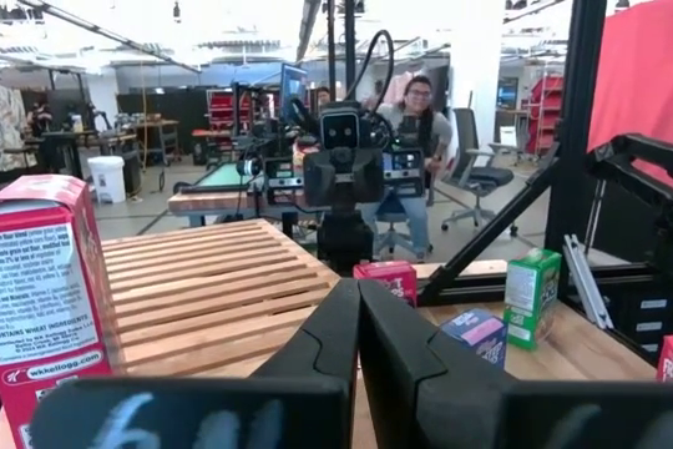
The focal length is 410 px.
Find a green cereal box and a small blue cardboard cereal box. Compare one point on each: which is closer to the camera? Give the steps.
Green cereal box: pixel (534, 272), depth ≈ 51.0 cm
Small blue cardboard cereal box: pixel (477, 329), depth ≈ 36.5 cm
Depths: 36.5 < 51.0
Answer: small blue cardboard cereal box
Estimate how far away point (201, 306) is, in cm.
33.4
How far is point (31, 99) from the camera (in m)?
4.62
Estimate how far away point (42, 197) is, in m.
0.16
